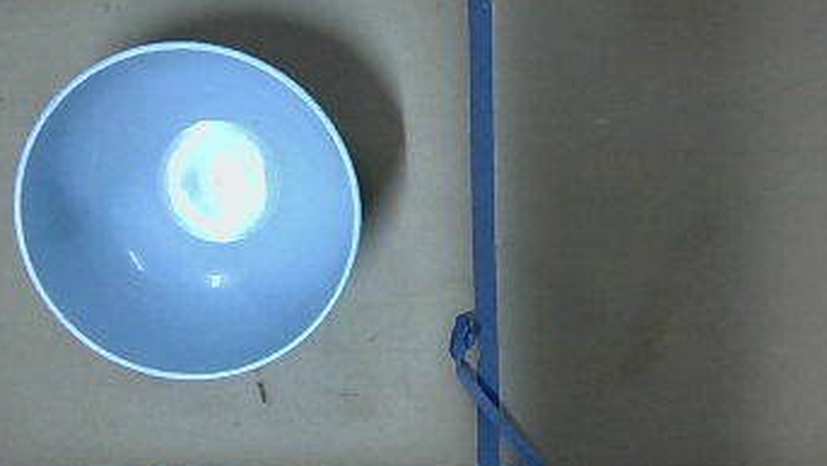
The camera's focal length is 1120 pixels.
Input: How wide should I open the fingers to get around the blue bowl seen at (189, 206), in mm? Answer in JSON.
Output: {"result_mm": 135}
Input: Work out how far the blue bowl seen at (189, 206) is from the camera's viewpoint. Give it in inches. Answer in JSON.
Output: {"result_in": 19}
